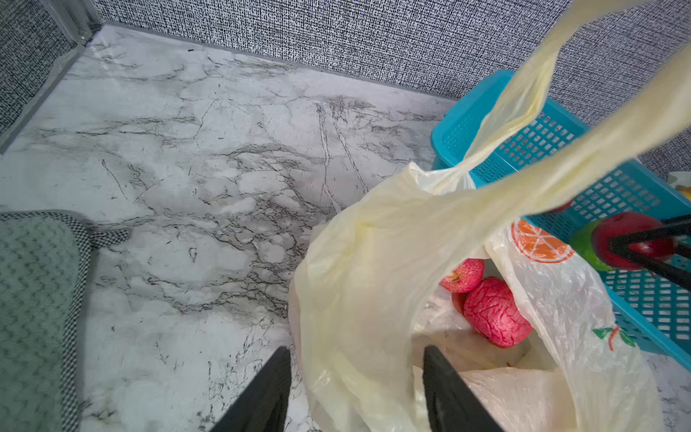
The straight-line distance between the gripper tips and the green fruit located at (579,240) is 44 cm.
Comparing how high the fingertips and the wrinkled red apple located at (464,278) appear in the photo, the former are lower.
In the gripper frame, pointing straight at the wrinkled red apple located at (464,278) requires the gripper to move down.
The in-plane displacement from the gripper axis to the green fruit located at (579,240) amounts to 34 cm to the right and 10 cm down.
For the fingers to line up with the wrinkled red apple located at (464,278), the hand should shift 13 cm to the right.
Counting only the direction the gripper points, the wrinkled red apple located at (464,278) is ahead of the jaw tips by 15 cm.
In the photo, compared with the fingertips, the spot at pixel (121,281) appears higher.
